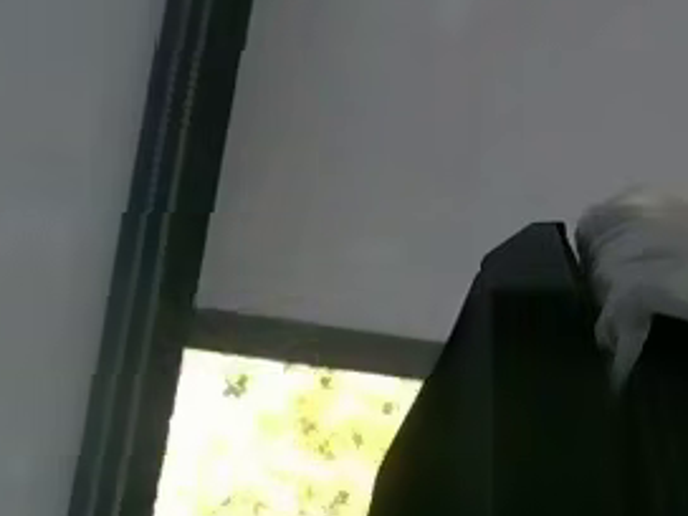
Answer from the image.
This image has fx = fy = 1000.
Question: Which sits closer to the camera, the spot at pixel (618, 347) or the spot at pixel (18, 89), in this frame? Tell me briefly.
Answer: The spot at pixel (618, 347) is closest.

Question: Please determine how far apart the spot at pixel (18, 89) and the spot at pixel (228, 160) are. Tell me briefly.
Answer: They're about 4.9 inches apart.

Question: Distance of the spot at pixel (228, 160) from the lens? Tell me briefly.
Answer: 24.7 inches.

Question: How far is the spot at pixel (608, 360) from me, looking through this camera? Tell me briefly.
Answer: Maybe 2.8 inches.

Question: What's the as-the-crow-flies distance from the spot at pixel (608, 360) to the spot at pixel (345, 294)? Tell me briefly.
Answer: My estimate is 22.9 inches.

Question: need distance the spot at pixel (173, 74) to the spot at pixel (74, 514)
Tell me briefly.
Answer: Estimated: 11.4 inches.

Question: Give me the range from the camera to the spot at pixel (173, 74). Tell me briefly.
Answer: 23.5 inches, roughly.

